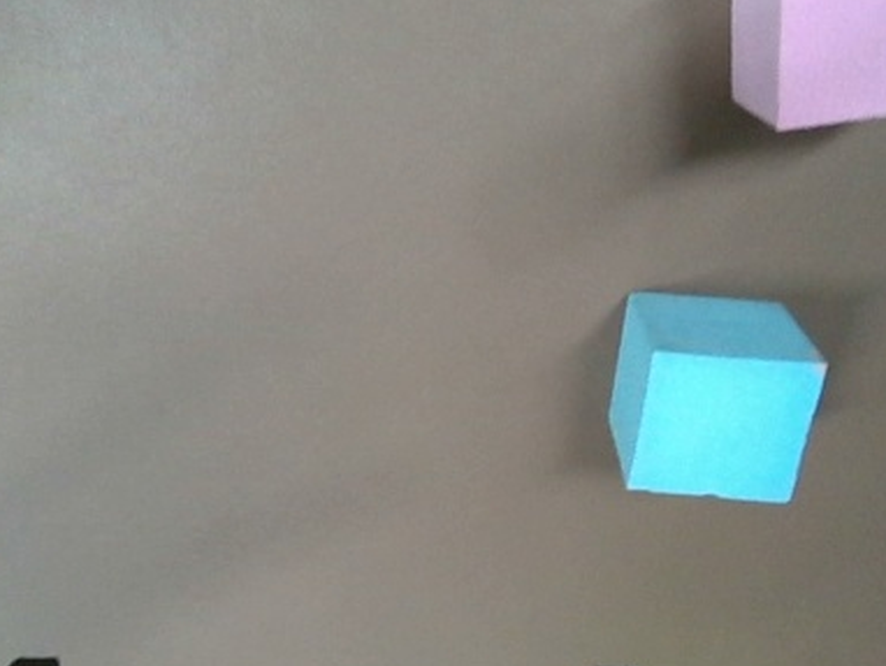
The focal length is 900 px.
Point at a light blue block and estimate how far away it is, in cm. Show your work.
Position in the image: (713, 400)
Edges: (613, 387), (816, 407)
Span in the image = sqrt((816 - 613)**2 + (407 - 387)**2) = 204 px
Actual span ~ 7.6 cm
Distance = focal length * actual span / span in the image = 900 * 7.6 / 204 = 33.5 cm
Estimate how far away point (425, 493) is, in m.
0.422
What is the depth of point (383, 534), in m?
0.435
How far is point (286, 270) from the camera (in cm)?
37.9
